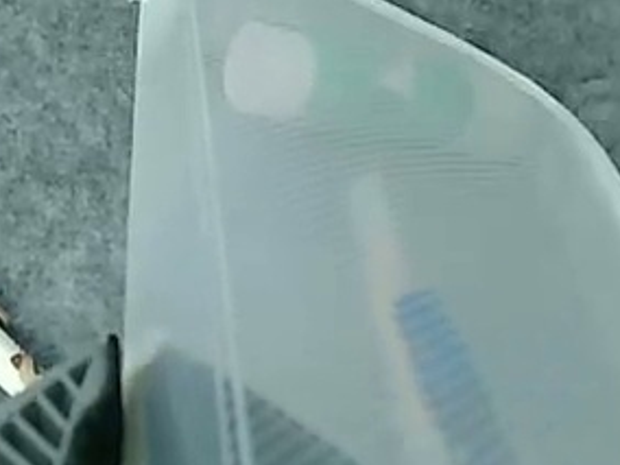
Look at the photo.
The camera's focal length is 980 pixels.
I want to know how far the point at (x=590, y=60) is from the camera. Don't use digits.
twenty-seven centimetres
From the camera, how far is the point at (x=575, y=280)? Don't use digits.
twenty-six centimetres
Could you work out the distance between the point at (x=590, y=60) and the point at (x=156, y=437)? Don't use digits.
nineteen centimetres
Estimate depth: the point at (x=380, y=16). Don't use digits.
twenty-six centimetres
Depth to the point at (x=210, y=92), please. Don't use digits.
twenty-four centimetres
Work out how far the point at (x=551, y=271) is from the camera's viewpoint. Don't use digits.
twenty-six centimetres
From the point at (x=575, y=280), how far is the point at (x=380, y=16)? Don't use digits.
eight centimetres
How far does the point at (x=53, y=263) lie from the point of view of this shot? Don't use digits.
twenty-five centimetres
